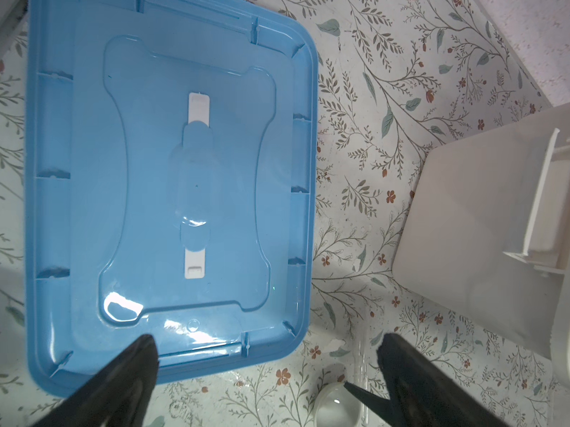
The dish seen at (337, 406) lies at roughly thirty-one centimetres from the camera.
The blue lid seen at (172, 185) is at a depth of twenty-two centimetres.
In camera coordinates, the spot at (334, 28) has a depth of twenty-nine centimetres.
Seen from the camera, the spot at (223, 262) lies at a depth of twenty-four centimetres.
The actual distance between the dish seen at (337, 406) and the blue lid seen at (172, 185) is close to thirty-two centimetres.
